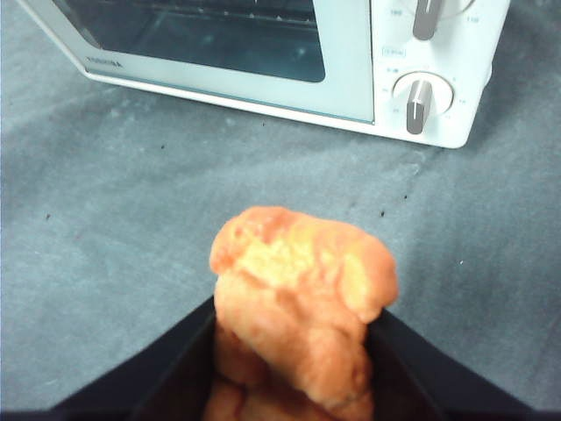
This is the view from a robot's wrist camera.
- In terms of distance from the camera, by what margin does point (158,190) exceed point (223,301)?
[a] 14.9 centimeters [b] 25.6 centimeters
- b
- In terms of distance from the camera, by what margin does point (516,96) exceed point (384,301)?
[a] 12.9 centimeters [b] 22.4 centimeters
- b
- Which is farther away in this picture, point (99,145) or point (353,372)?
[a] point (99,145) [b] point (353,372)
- a
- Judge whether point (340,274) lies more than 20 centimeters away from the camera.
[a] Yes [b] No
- b
